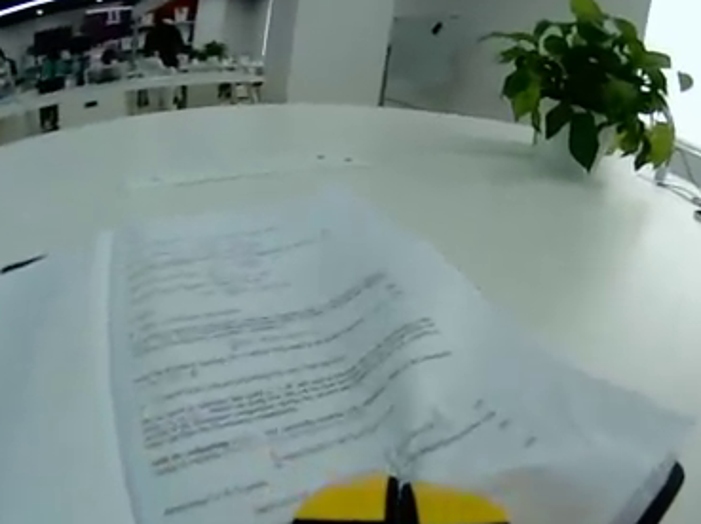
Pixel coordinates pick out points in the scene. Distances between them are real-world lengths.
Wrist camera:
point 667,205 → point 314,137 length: 0.691 meters
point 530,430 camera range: 0.133 meters
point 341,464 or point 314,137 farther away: Point 314,137
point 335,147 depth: 0.555 meters
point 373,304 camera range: 0.204 meters
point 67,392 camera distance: 0.131 meters
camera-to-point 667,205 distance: 0.614 meters
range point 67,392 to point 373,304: 0.154 meters
